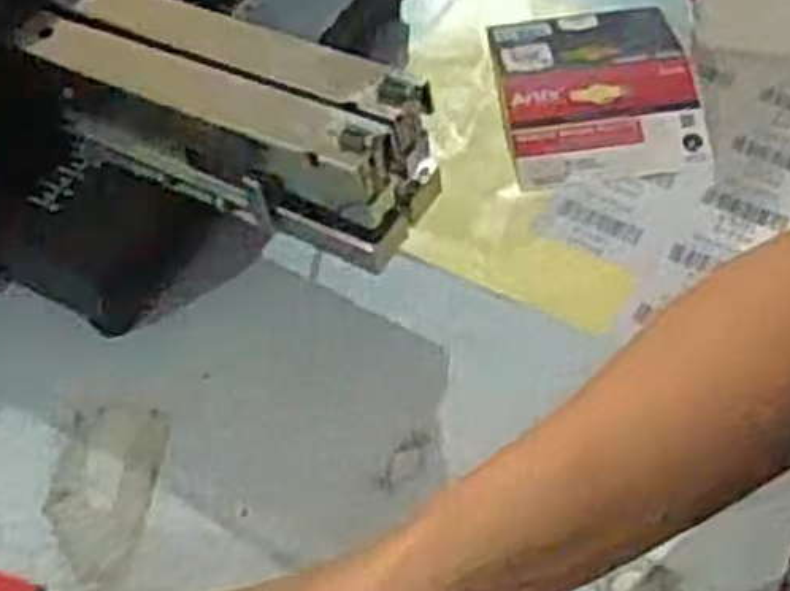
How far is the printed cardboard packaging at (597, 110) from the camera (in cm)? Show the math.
Edges: (500, 113), (697, 84)
Real size ≈ 10.6 cm
Apparent size = √((697 − 500)² + (113 − 84)²) = 199 px
Focal length ≈ 1160 px
Depth = focal length × real size ÷ apparent size = 1160 × 10.6 ÷ 199 = 61.8 cm
